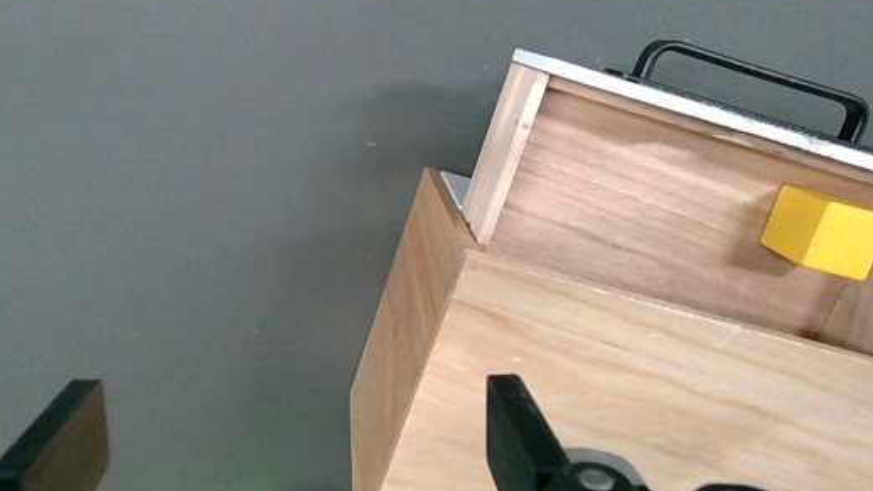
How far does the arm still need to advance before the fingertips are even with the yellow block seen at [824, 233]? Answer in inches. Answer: 11.2 inches
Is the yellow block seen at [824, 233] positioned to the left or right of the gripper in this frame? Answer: right
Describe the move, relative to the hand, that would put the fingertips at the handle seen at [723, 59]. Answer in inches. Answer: right: 10.6 inches, up: 4.5 inches, forward: 11.3 inches
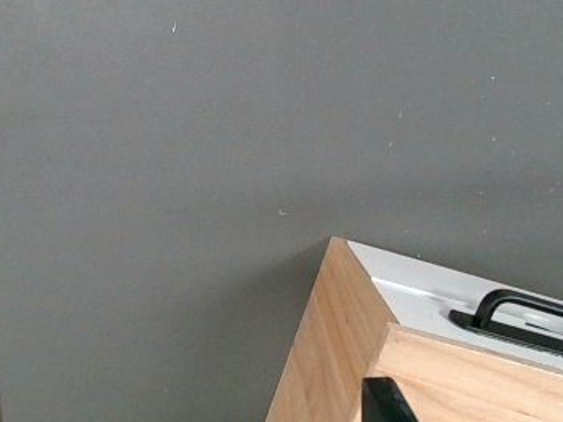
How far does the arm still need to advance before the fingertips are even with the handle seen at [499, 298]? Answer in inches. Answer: 11.7 inches
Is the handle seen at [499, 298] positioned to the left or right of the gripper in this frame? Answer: right
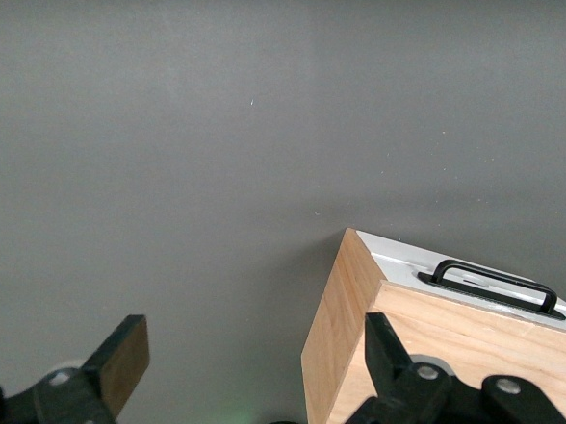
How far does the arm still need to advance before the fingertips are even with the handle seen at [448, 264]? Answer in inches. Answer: 11.6 inches
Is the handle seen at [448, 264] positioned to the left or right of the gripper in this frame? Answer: right
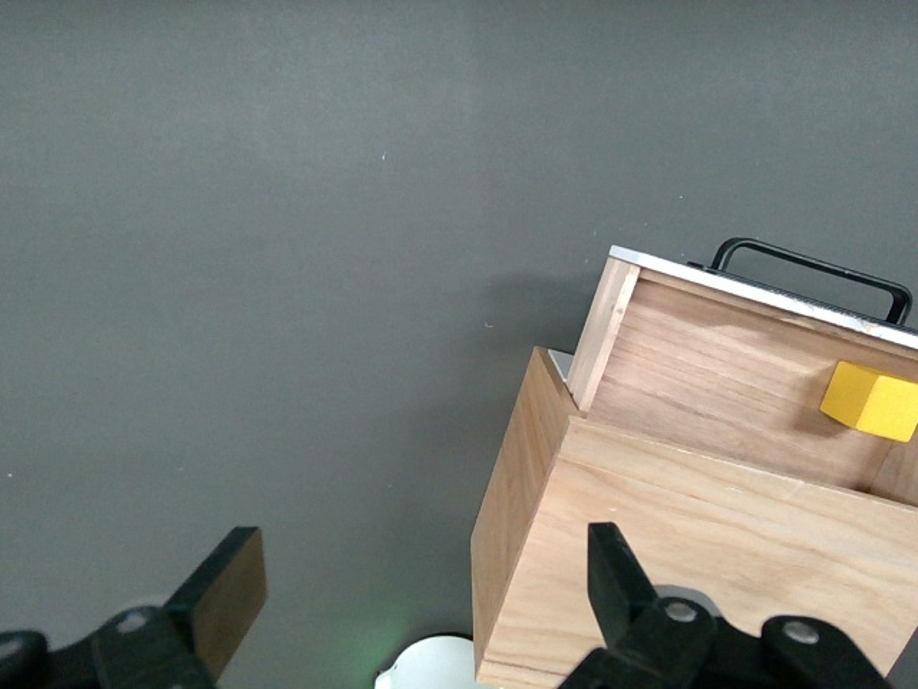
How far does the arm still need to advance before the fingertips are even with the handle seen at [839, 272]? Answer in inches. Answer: 11.6 inches
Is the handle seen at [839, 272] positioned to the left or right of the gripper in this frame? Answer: right
